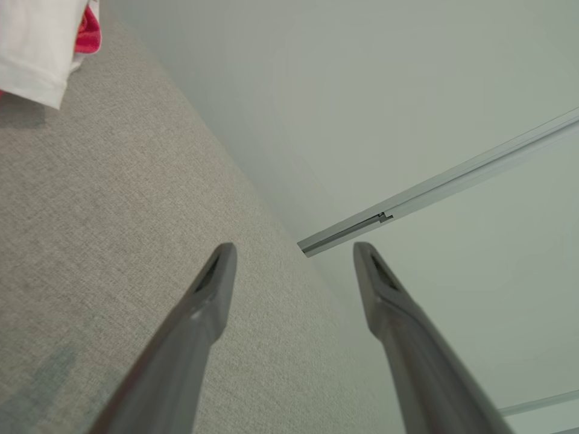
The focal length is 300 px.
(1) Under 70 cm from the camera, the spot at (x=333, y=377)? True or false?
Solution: True
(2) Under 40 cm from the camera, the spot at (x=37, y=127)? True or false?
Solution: True
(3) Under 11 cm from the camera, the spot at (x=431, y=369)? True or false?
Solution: True
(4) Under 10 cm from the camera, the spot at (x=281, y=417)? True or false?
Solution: False
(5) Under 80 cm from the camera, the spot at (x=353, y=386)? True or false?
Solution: True
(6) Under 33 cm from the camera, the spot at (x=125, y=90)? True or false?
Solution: True
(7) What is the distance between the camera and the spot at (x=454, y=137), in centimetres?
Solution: 58.1 cm
